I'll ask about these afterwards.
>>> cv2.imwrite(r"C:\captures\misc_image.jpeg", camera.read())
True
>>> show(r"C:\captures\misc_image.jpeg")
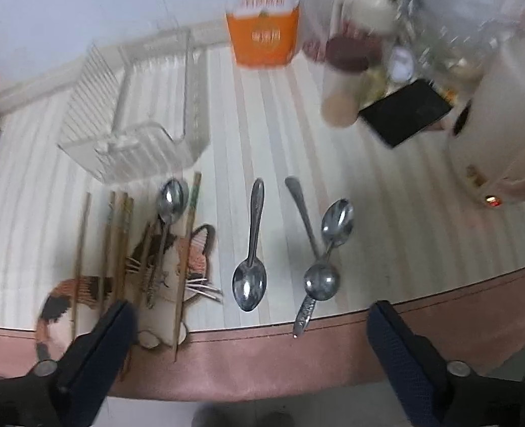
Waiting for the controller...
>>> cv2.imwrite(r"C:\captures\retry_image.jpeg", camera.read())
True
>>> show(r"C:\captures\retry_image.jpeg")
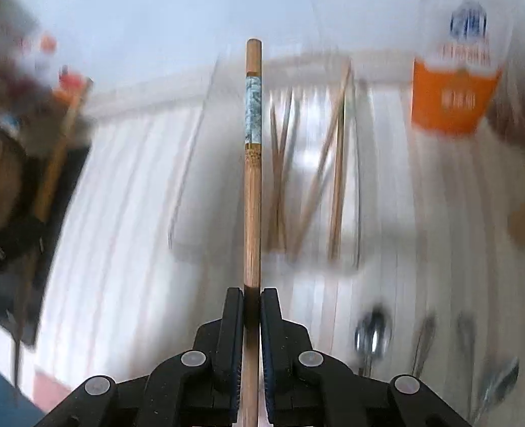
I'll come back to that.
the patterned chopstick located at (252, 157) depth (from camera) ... 118 millimetres
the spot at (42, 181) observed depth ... 467 millimetres
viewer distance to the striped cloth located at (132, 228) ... 382 millimetres
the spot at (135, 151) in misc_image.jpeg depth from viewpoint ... 353 millimetres
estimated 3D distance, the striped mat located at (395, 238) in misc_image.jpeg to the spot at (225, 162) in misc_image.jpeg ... 238 millimetres
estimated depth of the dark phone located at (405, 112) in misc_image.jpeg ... 416 millimetres
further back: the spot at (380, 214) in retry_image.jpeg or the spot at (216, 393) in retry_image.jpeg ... the spot at (380, 214) in retry_image.jpeg
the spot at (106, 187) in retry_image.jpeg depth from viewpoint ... 433 millimetres
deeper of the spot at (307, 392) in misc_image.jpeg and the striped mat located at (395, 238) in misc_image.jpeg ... the striped mat located at (395, 238) in misc_image.jpeg
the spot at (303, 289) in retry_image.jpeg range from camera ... 286 millimetres
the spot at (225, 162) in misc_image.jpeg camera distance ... 410 millimetres
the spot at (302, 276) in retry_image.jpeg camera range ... 292 millimetres
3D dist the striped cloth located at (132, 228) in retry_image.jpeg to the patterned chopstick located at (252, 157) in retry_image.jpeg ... 313 millimetres
